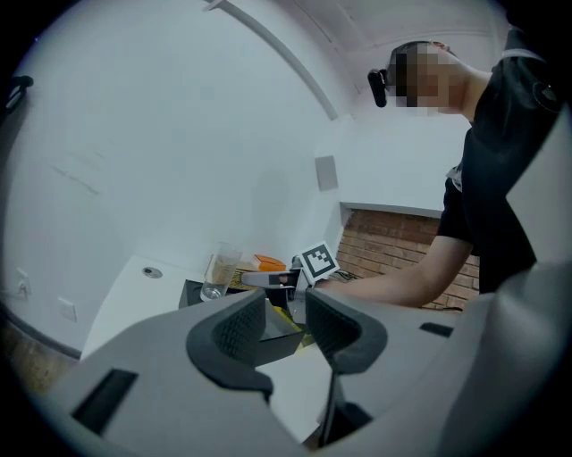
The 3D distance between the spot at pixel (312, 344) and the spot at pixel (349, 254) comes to sixty-two centimetres.
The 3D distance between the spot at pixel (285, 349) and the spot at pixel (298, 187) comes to seventy-five centimetres.
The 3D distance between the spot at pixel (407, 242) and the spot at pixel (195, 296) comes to ninety-five centimetres.
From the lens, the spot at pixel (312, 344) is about thirty-three centimetres away.
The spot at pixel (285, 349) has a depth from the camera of twenty-four centimetres.
